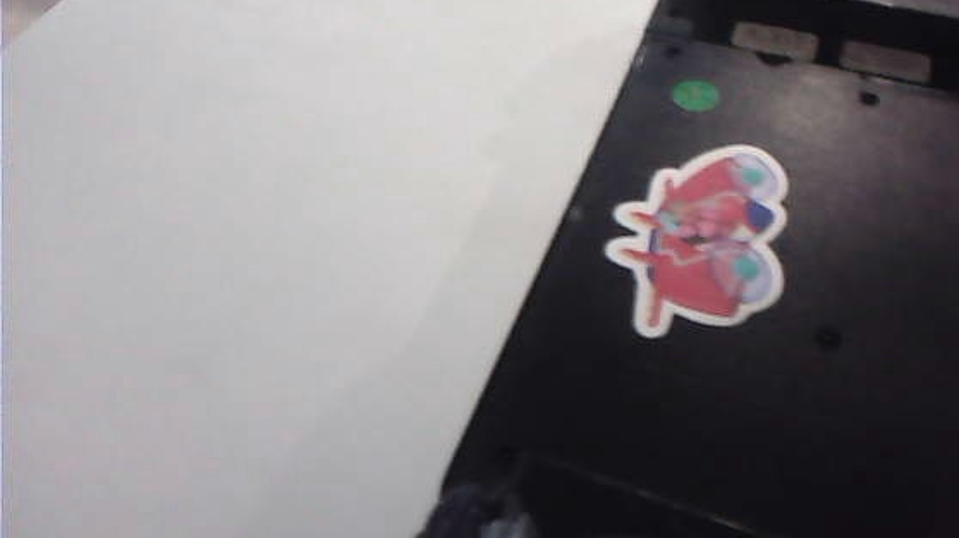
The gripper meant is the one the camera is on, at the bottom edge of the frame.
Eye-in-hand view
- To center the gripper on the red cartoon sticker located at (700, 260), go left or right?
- right
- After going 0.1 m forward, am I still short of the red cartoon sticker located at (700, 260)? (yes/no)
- no
